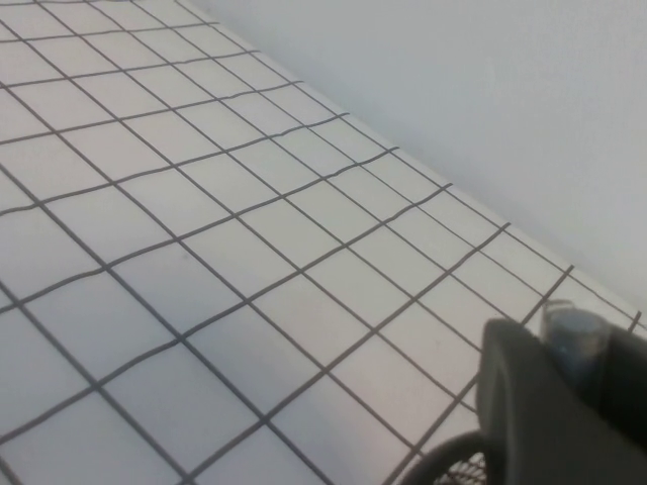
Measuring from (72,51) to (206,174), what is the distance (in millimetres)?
151

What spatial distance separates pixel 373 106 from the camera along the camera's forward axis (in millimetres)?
483

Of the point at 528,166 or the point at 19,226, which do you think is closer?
the point at 19,226

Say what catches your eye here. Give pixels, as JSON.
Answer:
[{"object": "pen", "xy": [568, 331]}]

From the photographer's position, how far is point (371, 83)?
0.478 meters

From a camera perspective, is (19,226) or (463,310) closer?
(19,226)

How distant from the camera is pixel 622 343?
3.93 inches

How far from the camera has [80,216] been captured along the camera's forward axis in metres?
0.303

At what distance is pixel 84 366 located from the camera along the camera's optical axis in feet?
0.781

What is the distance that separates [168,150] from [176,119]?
0.132ft

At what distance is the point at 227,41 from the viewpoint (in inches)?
20.95

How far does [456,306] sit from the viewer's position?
1.137ft

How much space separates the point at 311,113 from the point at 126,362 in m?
0.289

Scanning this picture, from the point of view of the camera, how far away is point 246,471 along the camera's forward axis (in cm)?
22.5

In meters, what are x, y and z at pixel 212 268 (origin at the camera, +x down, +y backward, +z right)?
(0.009, -0.304, -0.051)

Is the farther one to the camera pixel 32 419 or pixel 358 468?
pixel 358 468

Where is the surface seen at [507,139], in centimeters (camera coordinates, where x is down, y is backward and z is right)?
(-7.6, -42.3, 13.3)

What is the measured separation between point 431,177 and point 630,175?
0.437ft
